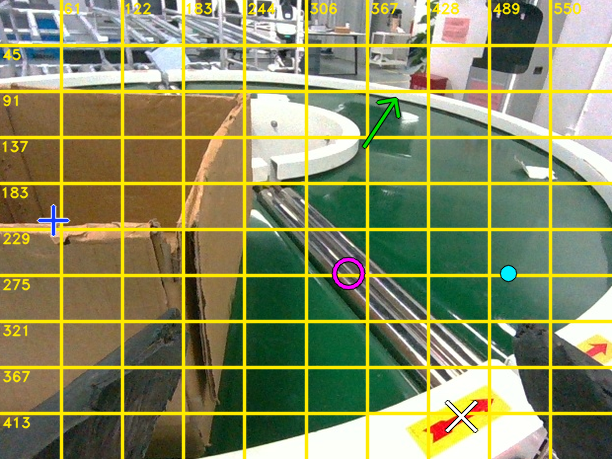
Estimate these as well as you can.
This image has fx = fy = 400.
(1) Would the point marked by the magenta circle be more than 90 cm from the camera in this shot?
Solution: No
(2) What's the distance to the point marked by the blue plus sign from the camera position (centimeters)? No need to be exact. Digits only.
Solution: 52
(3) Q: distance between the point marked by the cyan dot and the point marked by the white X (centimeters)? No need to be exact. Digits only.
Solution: 33
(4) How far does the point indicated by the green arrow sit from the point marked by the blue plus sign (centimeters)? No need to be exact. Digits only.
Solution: 127
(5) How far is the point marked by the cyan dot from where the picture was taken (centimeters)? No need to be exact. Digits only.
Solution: 55
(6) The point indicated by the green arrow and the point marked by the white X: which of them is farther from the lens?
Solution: point indicated by the green arrow
